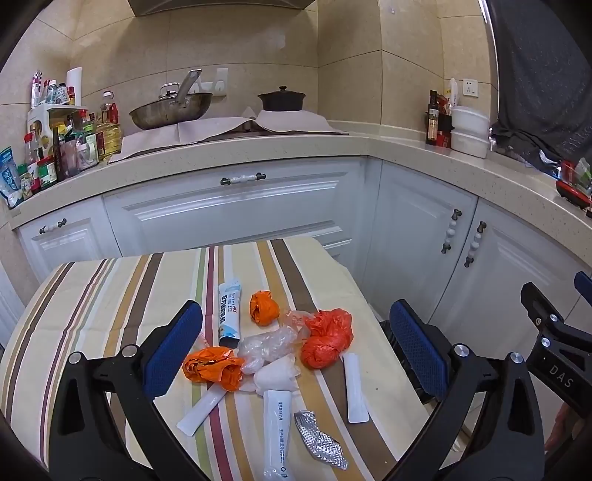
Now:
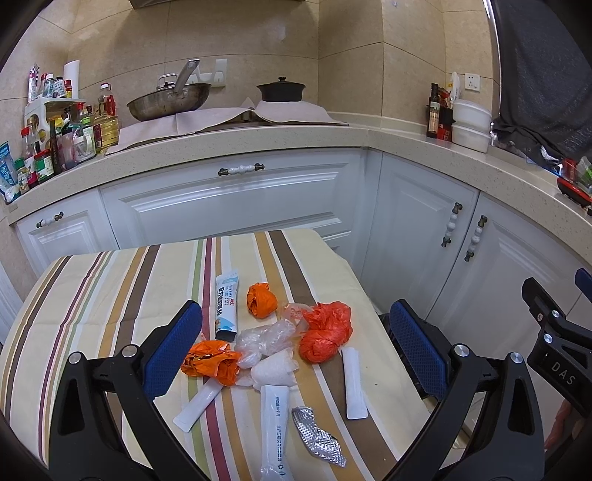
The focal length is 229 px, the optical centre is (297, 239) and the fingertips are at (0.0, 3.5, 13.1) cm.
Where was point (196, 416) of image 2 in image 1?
[200, 421]
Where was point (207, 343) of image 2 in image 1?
[210, 349]
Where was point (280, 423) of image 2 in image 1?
[283, 426]
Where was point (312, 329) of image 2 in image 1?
[313, 335]
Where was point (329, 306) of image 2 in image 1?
[330, 313]
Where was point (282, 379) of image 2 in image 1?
[284, 384]
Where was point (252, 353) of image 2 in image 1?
[255, 359]
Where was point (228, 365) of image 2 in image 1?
[231, 371]
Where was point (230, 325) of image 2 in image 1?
[233, 332]
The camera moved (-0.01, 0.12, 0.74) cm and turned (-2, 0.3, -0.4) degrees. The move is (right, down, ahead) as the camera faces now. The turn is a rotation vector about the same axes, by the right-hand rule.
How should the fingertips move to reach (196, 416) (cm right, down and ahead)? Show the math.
In image 1: (200, 421)
Lens distortion: too large to triangulate
Estimated depth ≈ 17.1 cm
Right of the camera ≈ -10.7 cm
Down from the camera ≈ 18.9 cm
From the fingertips = (right, down, depth) - fingertips = (-10.7, 18.9, 17.1) - (0.0, 3.5, 13.1) = (-10.7, 15.4, 4.0) cm
Is that point where the fingertips would close? no
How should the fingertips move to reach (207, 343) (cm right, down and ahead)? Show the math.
In image 1: (210, 349)
Lens distortion: too large to triangulate
Estimated depth ≈ 23.0 cm
Right of the camera ≈ -10.4 cm
Down from the camera ≈ 12.0 cm
From the fingertips = (right, down, depth) - fingertips = (-10.4, 12.0, 23.0) - (0.0, 3.5, 13.1) = (-10.4, 8.5, 9.9) cm
Is that point where the fingertips would close? no
